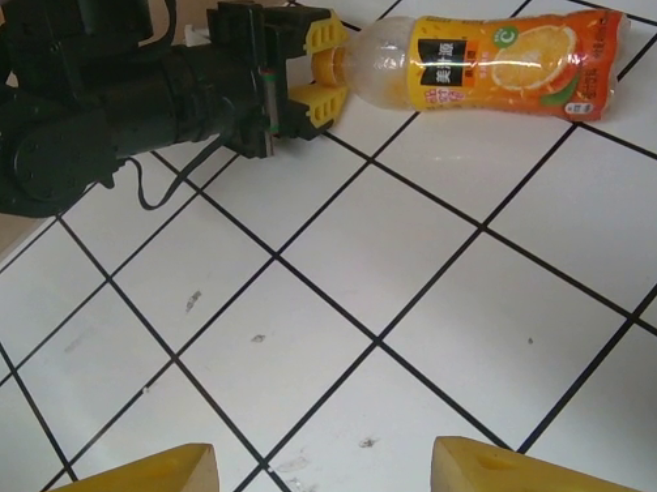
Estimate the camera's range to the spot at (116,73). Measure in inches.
10.9 inches
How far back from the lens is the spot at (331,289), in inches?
13.5 inches
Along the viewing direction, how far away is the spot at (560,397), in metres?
0.273 metres
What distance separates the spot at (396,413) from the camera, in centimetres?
29.1 centimetres
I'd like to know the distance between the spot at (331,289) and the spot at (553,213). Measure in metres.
0.148 metres
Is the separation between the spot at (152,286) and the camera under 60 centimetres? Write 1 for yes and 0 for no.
1
